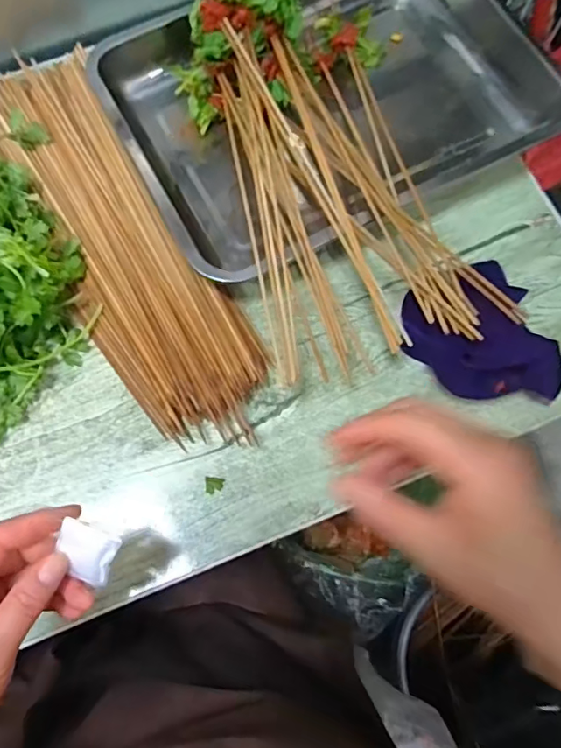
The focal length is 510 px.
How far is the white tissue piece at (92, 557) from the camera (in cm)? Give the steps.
Edge pixels: (56, 539), (113, 561)
Physical span ≈ 3.4 cm
Span in the image = √((113 − 56)² + (561 − 539)²) = 61 px
Distance from the camera = focal length × physical span / span in the image = 510 × 3.4 / 61 = 28.4 cm
